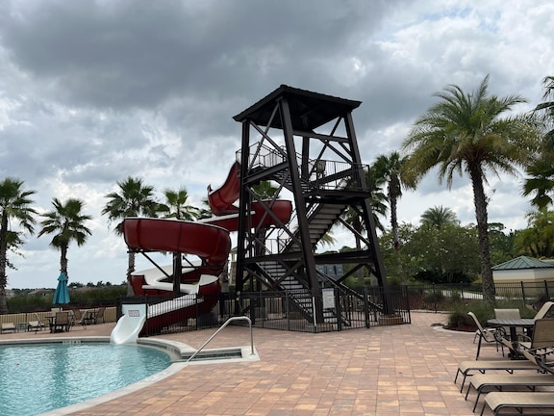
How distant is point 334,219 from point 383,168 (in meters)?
17.2

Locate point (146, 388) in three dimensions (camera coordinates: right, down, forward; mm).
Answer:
(-2251, 3114, 7853)

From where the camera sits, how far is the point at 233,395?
23.4ft

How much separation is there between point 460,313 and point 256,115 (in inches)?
518

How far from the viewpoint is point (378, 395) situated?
6787 mm

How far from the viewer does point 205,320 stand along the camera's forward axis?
66.5 feet

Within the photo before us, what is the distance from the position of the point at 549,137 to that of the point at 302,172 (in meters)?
10.3

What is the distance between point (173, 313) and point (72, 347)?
3.95 m

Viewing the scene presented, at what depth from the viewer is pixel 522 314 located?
13.2 m

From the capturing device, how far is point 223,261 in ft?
81.1

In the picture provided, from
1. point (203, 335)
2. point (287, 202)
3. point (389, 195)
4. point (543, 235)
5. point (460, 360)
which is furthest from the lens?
point (543, 235)

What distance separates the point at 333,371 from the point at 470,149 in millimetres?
13177

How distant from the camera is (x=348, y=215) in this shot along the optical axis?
40012 mm

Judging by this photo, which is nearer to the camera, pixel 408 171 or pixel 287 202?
pixel 408 171

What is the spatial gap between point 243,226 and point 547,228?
41.0 meters

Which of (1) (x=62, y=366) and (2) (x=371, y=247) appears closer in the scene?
(1) (x=62, y=366)

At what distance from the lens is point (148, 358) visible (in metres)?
13.5

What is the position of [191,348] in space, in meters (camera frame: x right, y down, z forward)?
(-2.42, 3.97, 12.89)

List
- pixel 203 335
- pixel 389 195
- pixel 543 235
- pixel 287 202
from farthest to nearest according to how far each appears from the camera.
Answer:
pixel 543 235
pixel 389 195
pixel 287 202
pixel 203 335

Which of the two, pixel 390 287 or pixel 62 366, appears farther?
pixel 390 287

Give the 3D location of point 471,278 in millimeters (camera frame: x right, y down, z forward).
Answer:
(20455, 7420, 47510)

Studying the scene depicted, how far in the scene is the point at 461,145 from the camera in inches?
704

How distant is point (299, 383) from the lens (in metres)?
7.76
